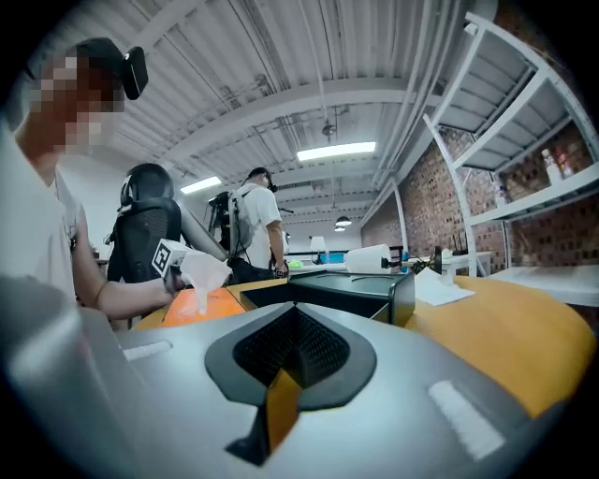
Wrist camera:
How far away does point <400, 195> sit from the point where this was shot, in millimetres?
2707
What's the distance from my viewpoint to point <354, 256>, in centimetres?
59.6
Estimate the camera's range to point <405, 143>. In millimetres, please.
1745
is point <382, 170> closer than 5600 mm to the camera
Yes.
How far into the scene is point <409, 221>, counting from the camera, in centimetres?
244.0
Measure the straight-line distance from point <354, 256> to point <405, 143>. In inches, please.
97.9
